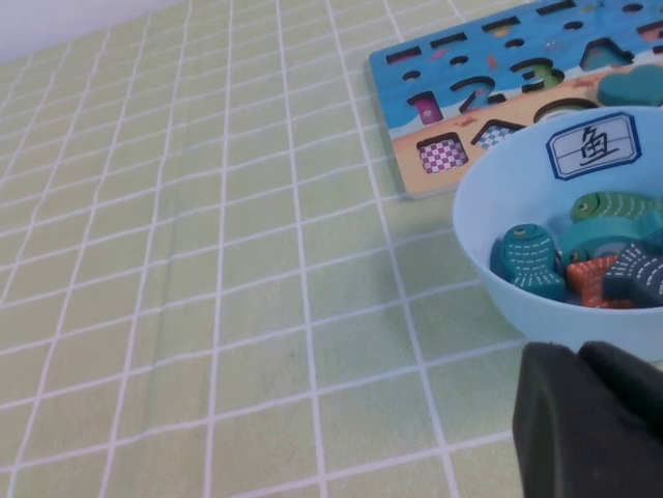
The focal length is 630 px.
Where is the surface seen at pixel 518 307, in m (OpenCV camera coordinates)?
(0.069, 0.019, 0.235)

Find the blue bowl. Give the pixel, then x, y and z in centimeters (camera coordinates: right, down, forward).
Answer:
(497, 222), at (7.7, -1.6, 29.7)

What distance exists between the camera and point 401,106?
1.372 feet

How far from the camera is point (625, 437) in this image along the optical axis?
79mm

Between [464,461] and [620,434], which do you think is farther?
[464,461]

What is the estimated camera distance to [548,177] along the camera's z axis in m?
0.30

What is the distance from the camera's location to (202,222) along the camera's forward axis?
1.301 feet

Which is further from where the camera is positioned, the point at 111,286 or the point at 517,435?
the point at 111,286

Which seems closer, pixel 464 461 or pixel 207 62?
pixel 464 461

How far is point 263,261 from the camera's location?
35.2 centimetres

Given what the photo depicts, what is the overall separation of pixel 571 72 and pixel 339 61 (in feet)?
0.61

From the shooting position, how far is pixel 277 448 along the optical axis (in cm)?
26.3

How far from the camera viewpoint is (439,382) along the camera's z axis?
0.865 feet

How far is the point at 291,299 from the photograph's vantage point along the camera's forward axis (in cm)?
32.4

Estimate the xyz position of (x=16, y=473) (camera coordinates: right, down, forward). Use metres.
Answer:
(-0.146, 0.100, 0.293)

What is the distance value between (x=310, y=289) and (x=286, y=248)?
1.55 inches

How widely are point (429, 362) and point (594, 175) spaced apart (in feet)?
0.39

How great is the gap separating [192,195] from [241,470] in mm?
215
